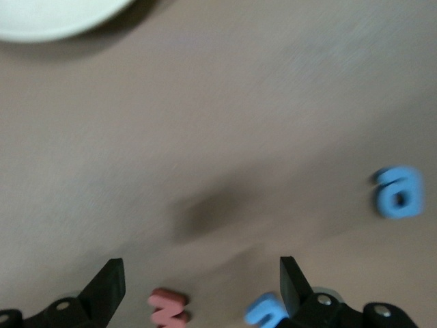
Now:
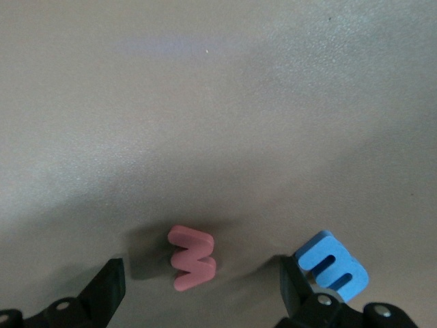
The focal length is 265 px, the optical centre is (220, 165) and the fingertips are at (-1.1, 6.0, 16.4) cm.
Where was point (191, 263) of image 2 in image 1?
[167, 318]
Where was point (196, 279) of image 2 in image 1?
out of view
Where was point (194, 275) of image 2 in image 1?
[168, 327]
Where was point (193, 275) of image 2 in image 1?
[168, 327]
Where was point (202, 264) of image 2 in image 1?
[175, 319]
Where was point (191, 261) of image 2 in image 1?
[167, 317]
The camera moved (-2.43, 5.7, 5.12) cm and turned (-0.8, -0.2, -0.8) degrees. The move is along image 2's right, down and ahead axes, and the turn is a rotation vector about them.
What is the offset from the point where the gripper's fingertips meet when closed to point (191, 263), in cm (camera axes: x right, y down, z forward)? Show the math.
Match in image 1: (167, 318)
Lens distortion: small
Without the rotation = (167, 318) rotated by (0.8, 0.2, 0.8) degrees = (166, 312)
Parallax in y = 312 − 263 = 49 px
Pixels from centre = 312 − 165 = 147 px
Depth = (focal length × move down − pixels from centre × move ahead) / parallax = (265 × 5.7 − 147 × 5.12) / 49 = (1510.5 − 752.64) / 49 = 757.86 / 49 = 15.5 cm
Right of the camera = (x − centre x) × depth / focal length = (191 − 220) × 15.5 / 265 = -1.7 cm
Down from the camera = (y − centre y) × depth / focal length = (263 − 165) × 15.5 / 265 = 5.7 cm
From the fingertips = (right, down, depth) − fingertips = (-1.7, 5.7, 15.5) − (-1.1, 6.0, 16.4) = (-0.6, -0.3, -0.9) cm
Between the fingers? yes
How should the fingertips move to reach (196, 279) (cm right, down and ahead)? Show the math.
Match in image 1: out of view, so can't triangulate
Estimated depth ≈ 14.6 cm
Right of the camera = (x − centre x) × depth / focal length = (196 − 220) × 14.6 / 265 = -1.3 cm
Down from the camera = (y − centre y) × depth / focal length = (279 − 165) × 14.6 / 265 = 6.3 cm
From the fingertips = (right, down, depth) − fingertips = (-1.3, 6.3, 14.6) − (-1.1, 6.0, 16.4) = (-0.2, 0.3, -1.8) cm
Between the fingers? yes
